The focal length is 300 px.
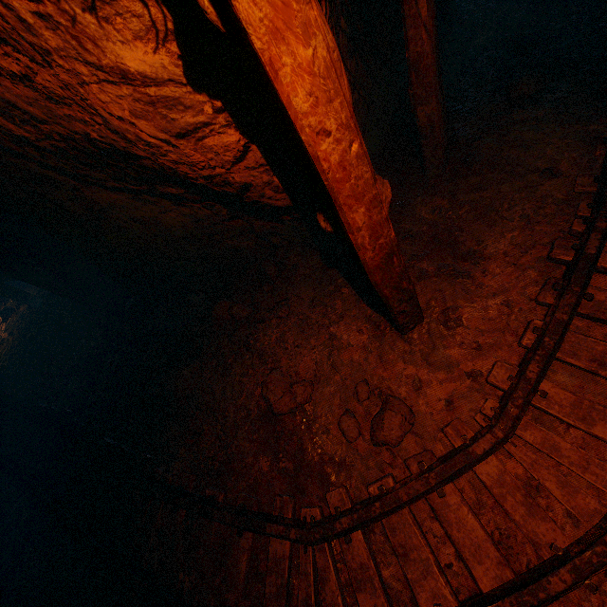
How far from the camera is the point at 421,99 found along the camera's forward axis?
277cm

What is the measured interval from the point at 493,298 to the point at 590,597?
1954 millimetres

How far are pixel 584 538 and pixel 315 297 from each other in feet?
9.08

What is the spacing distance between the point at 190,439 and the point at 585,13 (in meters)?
6.73

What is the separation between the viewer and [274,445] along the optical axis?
9.65 ft

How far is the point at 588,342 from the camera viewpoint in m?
2.19

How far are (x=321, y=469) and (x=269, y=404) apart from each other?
74 cm

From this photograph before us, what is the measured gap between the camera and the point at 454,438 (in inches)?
90.7

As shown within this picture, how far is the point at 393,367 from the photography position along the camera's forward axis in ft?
9.32

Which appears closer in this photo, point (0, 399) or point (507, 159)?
point (507, 159)

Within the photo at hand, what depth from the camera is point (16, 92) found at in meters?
2.03

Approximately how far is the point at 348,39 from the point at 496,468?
4.03m

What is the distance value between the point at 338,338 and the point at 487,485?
5.48 feet

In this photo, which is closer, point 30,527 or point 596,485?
point 596,485

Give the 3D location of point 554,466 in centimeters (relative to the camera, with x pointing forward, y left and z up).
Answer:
(204, -169, -109)

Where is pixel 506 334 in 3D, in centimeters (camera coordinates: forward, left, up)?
(254, -170, -26)

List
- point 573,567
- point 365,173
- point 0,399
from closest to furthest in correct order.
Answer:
point 365,173, point 573,567, point 0,399

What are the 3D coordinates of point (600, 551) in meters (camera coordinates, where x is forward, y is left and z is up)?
(1.71, -1.68, -1.40)

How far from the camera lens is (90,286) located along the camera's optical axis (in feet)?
17.0

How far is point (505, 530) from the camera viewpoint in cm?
203

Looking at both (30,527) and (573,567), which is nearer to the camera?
(573,567)

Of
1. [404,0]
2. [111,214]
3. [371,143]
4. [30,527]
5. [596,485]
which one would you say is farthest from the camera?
[30,527]

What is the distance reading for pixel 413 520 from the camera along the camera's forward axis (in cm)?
221
